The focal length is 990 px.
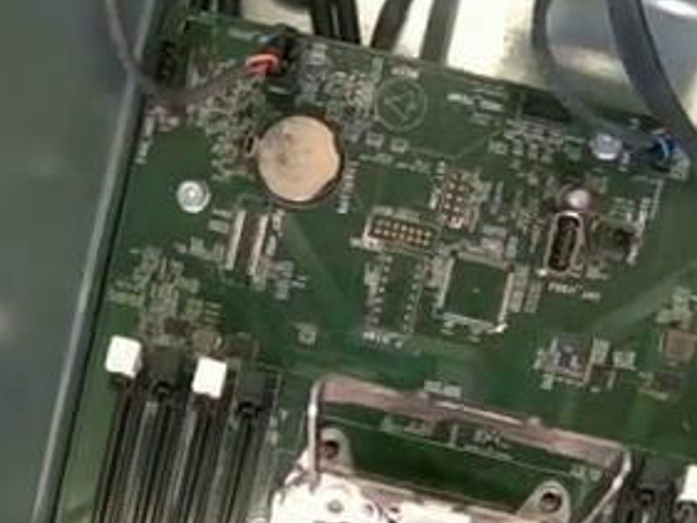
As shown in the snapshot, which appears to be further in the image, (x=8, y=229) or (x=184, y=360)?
(x=184, y=360)

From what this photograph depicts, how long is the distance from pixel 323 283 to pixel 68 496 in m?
0.08

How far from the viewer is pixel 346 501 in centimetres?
23.6

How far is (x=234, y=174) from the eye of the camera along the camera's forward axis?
0.25 meters

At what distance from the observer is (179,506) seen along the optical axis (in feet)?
0.79

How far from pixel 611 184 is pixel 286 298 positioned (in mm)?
84

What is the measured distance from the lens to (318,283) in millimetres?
243

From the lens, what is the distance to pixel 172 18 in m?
0.25

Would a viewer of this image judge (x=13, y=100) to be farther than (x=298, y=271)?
No

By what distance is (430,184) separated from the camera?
242 mm

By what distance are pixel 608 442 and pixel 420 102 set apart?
0.09 metres

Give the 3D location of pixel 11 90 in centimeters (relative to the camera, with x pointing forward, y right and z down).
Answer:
(18.3, -6.0, -3.0)

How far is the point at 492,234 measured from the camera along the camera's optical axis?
24.0cm

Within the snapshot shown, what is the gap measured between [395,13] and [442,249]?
0.06m

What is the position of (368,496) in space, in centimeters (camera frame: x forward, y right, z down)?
(23.3, 0.5, 5.7)

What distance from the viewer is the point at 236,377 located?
232 millimetres

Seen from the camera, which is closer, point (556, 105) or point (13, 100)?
point (13, 100)

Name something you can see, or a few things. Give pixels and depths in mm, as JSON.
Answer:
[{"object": "motherboard", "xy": [673, 281], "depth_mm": 236}]
